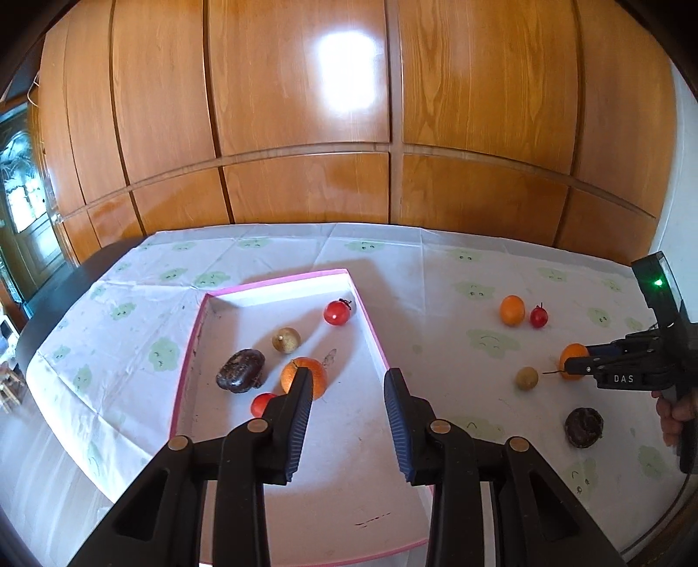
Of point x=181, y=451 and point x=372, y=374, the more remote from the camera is point x=372, y=374.
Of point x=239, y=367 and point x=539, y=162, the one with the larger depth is point x=539, y=162.
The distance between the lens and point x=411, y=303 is three hundred thirty-one millimetres.
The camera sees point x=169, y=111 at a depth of four hundred eight millimetres.
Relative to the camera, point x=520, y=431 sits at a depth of one hundred eighty-eight millimetres.
